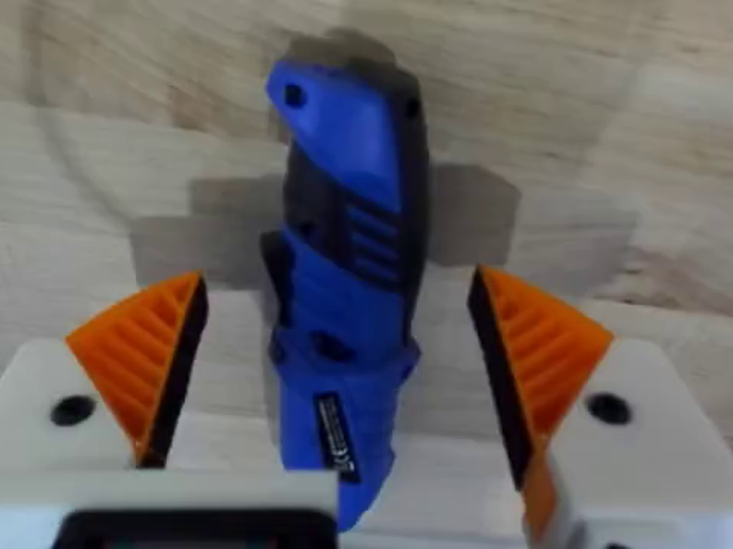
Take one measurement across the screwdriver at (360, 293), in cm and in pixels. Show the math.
Actual size ~ 4.8 cm
Edges: (276, 292), (418, 295)
Size in the image = sqrt((418 - 276)**2 + (295 - 292)**2) = 142 px
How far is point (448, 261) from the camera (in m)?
0.219
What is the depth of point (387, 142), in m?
0.157
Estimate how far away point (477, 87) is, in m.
0.184
